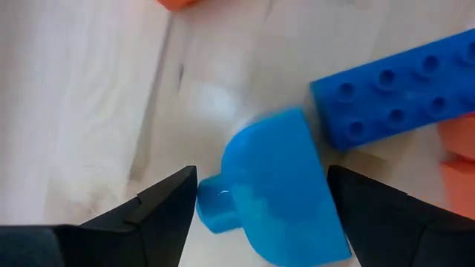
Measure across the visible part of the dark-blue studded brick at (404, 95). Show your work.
True size ≈ 3.1 cm
Opposite edges: (391, 56), (415, 128)
Size in pixels = sqrt((415 - 391)^2 + (128 - 56)^2) = 76 px
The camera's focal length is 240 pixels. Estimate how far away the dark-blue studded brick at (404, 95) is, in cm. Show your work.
Distance from the camera = focal length * true size / size in pixels = 240 * 3.1 / 76 = 9.8 cm
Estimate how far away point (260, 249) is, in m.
0.091
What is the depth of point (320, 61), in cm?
11.4
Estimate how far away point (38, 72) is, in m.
0.122
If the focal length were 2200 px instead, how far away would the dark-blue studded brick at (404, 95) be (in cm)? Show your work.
Distance from the camera = focal length * true size / size in pixels = 2200 * 3.1 / 76 = 89.7 cm
